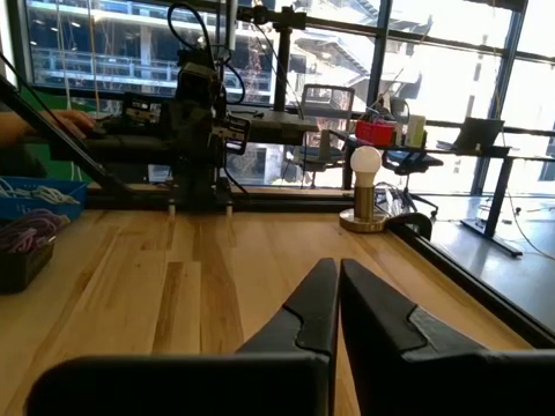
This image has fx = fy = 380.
What distance separates the spot at pixel (480, 235) from the spot at pixel (553, 225) in millimeters?
1078 mm
What's the z-distance of the spot at pixel (169, 353) from the camera in millimeters?
362 mm
Compute the depth of the spot at pixel (29, 186) in camera coordinates. Use millimeters.
642 mm
How far does the camera sit from the spot at pixel (480, 235) in millimeters?
3263 mm
what is distance of the spot at pixel (553, 225) to the camera
Use millimeters.
3643 mm
